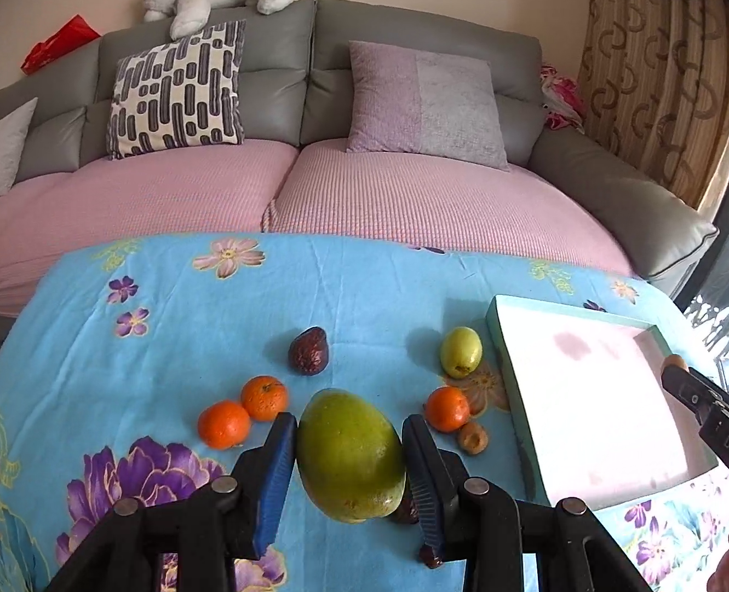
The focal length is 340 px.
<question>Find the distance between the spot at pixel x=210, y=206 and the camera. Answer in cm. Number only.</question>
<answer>49.5</answer>
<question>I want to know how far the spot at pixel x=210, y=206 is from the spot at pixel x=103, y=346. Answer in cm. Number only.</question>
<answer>31.1</answer>
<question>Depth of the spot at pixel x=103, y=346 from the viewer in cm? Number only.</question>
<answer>25.2</answer>
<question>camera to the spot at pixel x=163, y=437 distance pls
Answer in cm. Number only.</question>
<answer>20.5</answer>
